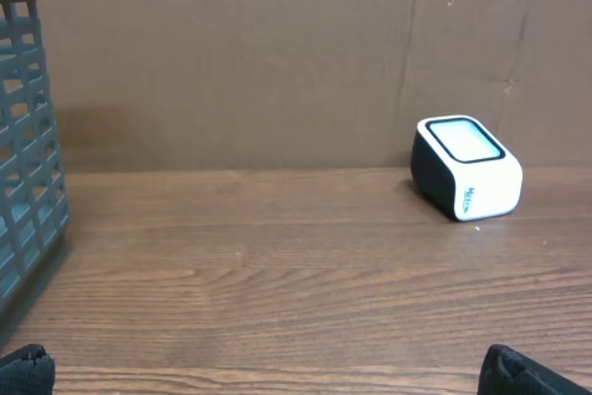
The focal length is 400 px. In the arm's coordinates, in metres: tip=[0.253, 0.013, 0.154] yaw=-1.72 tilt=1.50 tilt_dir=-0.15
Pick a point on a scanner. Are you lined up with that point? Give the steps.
Scanner: at (468, 168)
Where the gripper would land if lowered vertically: below the picture
Gap right in the picture ~ 0.233 m
Gap up in the picture ~ 0.354 m
Picture right, in the arm's axes = (cos(yaw), sin(yaw)) = (cos(-1.72), sin(-1.72)) = (-0.149, -0.989)
Picture up, in the arm's axes = (-sin(yaw), cos(yaw)) = (0.989, -0.149)
Move = gap right * picture right + gap up * picture up = 0.233 * (-0.149, -0.989) + 0.354 * (0.989, -0.149) = (0.315, -0.283) m
Target = tip + move = (0.253, 0.013) + (0.315, -0.283) = (0.568, -0.270) m
Distance to move = sqrt(0.315**2 + (-0.283)**2) = 0.423 m
Lined up (within 0.02 m)? 0.423 >= 0.02, so no
